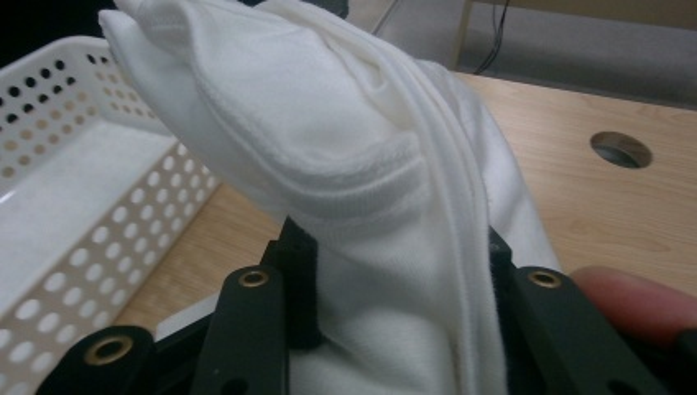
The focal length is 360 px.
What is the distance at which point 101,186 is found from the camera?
286 mm

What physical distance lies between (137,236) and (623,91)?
6.189 ft

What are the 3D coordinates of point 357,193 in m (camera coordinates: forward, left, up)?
(0.077, -0.002, 0.001)

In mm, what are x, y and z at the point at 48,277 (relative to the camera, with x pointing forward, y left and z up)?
(157, 132, -35)

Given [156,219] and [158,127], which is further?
[158,127]

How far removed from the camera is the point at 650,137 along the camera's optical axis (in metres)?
0.323

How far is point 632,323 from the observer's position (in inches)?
2.72

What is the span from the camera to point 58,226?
26.2 cm

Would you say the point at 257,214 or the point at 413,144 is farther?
the point at 257,214

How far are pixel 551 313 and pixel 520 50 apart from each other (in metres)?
1.984

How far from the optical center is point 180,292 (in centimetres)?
22.7

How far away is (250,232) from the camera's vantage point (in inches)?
10.13

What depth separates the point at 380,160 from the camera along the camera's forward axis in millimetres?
77

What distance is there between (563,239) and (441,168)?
0.216m

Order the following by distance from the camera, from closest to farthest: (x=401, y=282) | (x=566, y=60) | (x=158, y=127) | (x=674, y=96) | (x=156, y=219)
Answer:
(x=401, y=282)
(x=156, y=219)
(x=158, y=127)
(x=674, y=96)
(x=566, y=60)

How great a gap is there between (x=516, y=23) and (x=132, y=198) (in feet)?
7.195

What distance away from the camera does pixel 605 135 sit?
0.330 metres

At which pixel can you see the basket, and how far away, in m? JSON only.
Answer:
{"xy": [73, 188], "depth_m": 0.285}

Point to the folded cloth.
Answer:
(346, 165)
